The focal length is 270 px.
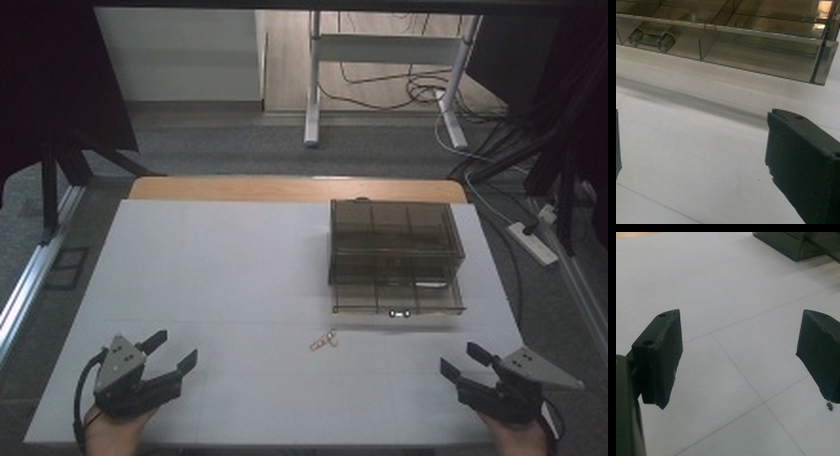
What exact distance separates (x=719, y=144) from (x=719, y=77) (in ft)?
0.234

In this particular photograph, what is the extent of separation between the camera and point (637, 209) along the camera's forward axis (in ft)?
0.469

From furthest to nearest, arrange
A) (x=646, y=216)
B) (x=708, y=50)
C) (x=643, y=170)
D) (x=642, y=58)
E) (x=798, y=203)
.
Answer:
(x=642, y=58) > (x=708, y=50) > (x=643, y=170) > (x=646, y=216) > (x=798, y=203)

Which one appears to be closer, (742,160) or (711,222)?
(711,222)

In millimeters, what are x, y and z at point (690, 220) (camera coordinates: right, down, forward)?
(-20, 58, 141)

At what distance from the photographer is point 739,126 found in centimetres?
19.1

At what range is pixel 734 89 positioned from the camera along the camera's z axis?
8.61 inches

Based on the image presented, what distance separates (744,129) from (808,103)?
0.053 m

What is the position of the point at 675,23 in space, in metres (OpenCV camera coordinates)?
(-0.034, -0.059, 0.174)

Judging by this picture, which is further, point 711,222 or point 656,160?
point 656,160

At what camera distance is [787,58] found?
0.169 metres

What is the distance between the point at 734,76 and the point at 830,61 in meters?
0.085

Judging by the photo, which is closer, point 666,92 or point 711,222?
point 711,222

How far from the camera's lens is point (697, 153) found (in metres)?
0.172

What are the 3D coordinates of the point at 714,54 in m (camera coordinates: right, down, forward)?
(-0.010, -0.039, 0.185)

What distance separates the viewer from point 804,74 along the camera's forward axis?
0.173 metres

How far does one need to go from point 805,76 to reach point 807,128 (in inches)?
3.55

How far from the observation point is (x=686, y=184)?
15.6 centimetres

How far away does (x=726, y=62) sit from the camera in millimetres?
186

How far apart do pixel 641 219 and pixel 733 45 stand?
0.118 meters

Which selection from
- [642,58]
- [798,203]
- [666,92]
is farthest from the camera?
[642,58]

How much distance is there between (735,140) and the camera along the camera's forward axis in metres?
0.182

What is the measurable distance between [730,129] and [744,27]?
108 millimetres
